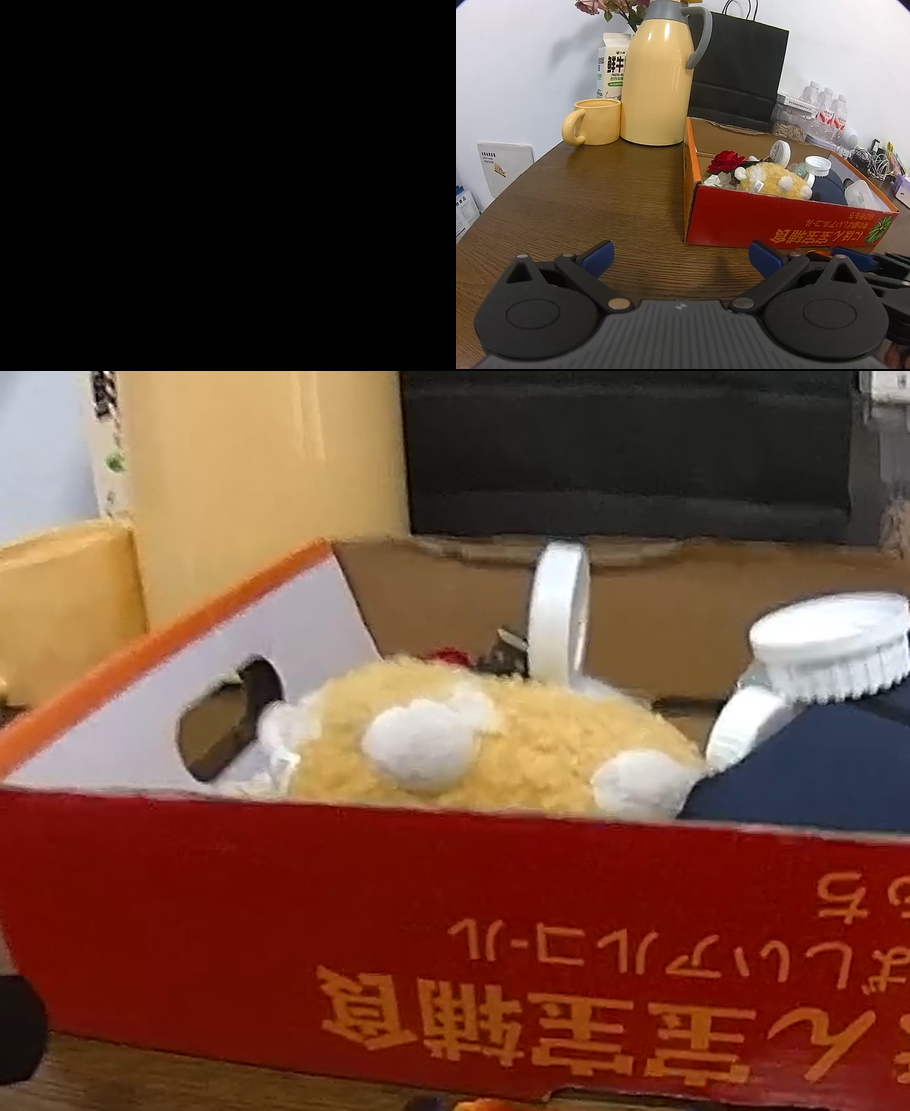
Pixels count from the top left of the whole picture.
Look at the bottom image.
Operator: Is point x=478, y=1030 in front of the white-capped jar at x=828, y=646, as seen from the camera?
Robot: Yep.
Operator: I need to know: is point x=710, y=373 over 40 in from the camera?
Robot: Nope.
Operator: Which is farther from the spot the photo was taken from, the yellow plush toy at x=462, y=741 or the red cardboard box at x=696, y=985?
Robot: The yellow plush toy.
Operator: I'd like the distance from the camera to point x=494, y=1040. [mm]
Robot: 178 mm.
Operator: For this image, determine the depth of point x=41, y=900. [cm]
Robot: 19.7 cm.
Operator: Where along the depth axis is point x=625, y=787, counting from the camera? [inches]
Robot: 7.9 in.
